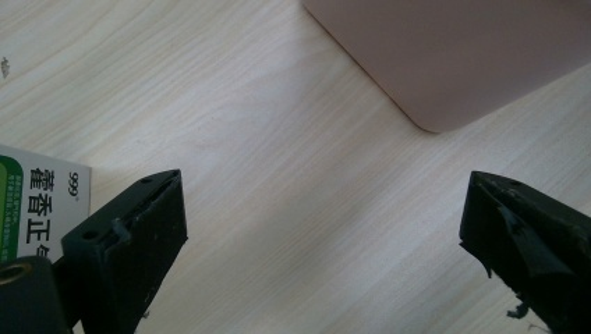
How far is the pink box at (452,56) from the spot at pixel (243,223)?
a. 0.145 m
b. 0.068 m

a. 0.145 m

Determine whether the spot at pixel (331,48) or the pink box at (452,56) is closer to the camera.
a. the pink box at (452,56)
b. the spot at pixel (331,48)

a. the pink box at (452,56)

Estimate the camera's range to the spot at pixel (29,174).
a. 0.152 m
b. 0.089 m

a. 0.152 m

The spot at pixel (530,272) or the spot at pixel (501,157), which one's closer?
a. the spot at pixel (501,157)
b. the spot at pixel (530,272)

b. the spot at pixel (530,272)

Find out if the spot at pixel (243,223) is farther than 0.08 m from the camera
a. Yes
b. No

a. Yes

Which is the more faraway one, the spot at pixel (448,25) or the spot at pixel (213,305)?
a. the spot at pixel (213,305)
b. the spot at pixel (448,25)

a. the spot at pixel (213,305)

